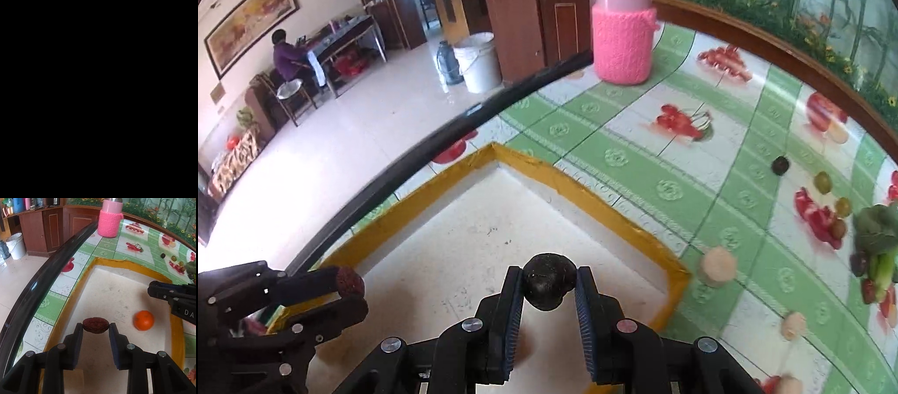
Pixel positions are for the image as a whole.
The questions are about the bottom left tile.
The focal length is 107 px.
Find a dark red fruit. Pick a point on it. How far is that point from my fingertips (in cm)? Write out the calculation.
Where the fingertips would meet: at (95, 326), depth: about 13.1 cm
Dark red fruit: at (95, 325), depth: about 11.7 cm
Ahead = object depth - fingertip depth = 11.7 - 13.1 = -1.4 cm
Right of the fingertips: about 0.1 cm
Down from the fingertips: about -0.5 cm
Distance = sqrt(ahead^2 + right^2 + down^2) = sqrt((-1.4)^2 + 0.1^2 + (-0.5)^2) = 1.5 cm
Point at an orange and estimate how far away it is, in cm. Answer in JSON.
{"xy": [143, 320], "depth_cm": 15.5}
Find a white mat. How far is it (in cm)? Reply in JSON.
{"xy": [111, 289], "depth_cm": 21.0}
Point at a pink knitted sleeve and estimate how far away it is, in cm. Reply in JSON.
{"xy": [110, 222], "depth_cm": 29.0}
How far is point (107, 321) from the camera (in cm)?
12.2
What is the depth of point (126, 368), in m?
0.06
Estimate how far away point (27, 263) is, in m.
1.26
